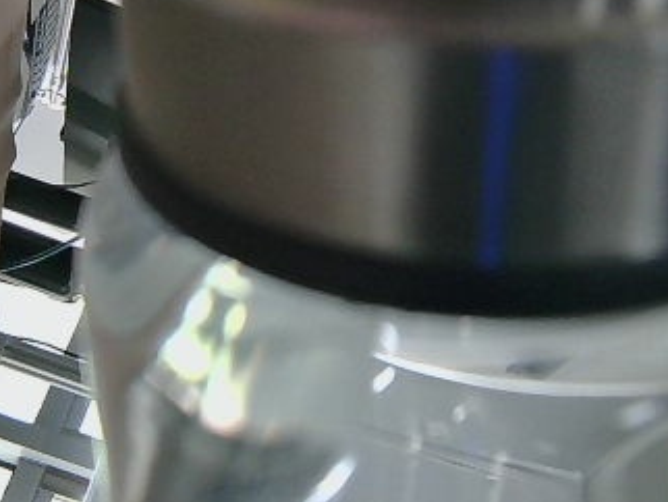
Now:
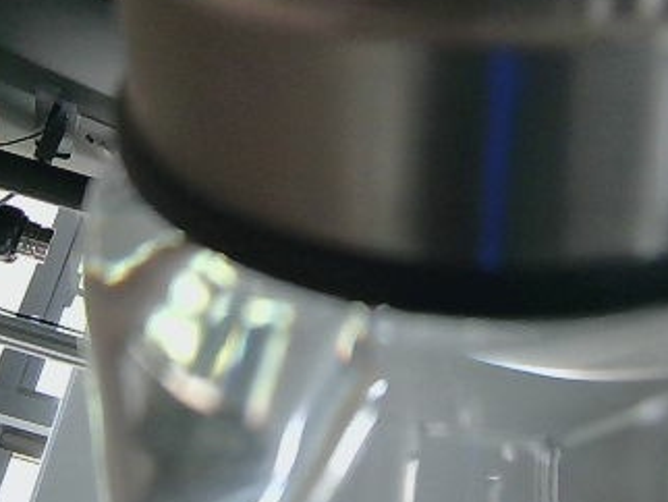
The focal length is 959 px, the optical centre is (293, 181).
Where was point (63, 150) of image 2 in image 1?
hidden
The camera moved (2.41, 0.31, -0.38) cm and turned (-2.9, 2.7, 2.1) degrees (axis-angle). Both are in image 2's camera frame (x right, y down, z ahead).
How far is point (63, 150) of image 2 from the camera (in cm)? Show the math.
Match in image 1: hidden, so can't triangulate
Depth: about 104.3 cm
